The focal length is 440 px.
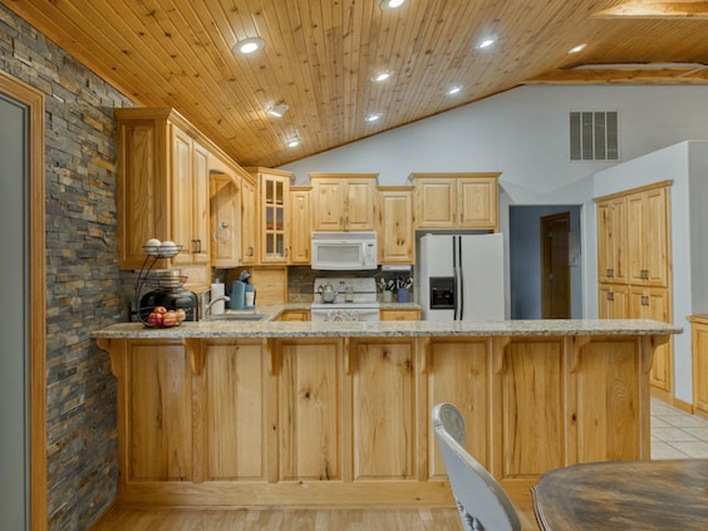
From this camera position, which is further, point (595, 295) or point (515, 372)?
point (595, 295)

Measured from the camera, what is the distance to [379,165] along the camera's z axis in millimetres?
5447

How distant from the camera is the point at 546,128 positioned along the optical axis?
5580mm

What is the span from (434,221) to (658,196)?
2.22m

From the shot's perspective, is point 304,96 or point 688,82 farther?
point 688,82

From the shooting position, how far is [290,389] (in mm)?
2463

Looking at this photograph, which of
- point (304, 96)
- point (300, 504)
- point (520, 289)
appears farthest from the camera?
point (520, 289)

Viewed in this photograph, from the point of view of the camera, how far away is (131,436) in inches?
97.5

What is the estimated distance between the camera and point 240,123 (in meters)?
3.65

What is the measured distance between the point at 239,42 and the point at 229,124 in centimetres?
128

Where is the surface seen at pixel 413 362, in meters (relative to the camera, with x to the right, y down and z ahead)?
(0.33, 0.54, 2.46)

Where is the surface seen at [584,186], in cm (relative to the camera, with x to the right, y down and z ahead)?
(291, -100, 558)

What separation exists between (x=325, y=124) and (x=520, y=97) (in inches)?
108

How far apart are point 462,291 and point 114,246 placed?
334 cm

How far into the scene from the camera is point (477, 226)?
4.99m

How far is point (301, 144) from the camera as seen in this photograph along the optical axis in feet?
16.0

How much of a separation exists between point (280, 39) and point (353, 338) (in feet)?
5.71

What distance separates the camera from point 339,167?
5436mm

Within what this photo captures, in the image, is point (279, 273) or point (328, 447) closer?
point (328, 447)

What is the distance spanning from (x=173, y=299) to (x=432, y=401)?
5.18ft

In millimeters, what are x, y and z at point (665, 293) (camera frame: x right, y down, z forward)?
(3064, 271, 4342)

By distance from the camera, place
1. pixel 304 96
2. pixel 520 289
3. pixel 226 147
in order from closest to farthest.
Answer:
pixel 304 96, pixel 226 147, pixel 520 289

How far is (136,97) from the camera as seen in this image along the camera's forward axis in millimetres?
2725
